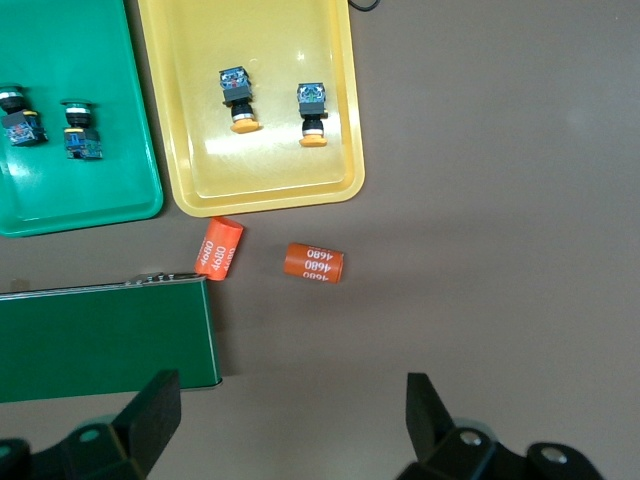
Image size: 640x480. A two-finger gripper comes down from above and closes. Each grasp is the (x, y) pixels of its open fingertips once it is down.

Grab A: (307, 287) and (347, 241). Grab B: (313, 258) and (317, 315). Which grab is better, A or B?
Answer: A

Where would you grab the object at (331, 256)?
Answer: [[310, 281], [317, 239]]

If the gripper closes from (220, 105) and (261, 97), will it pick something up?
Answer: Yes

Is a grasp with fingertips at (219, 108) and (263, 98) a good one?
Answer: Yes

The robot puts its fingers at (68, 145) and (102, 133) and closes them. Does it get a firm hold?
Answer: Yes

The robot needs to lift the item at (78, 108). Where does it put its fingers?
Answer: [[74, 98], [95, 162]]

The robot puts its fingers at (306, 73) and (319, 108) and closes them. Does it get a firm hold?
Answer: No

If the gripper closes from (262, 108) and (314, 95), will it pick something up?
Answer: No

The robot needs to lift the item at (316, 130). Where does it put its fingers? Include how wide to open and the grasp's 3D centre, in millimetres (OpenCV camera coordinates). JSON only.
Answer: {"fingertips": [[293, 117], [335, 116]], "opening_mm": 57, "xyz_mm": [-11, -171, 531]}

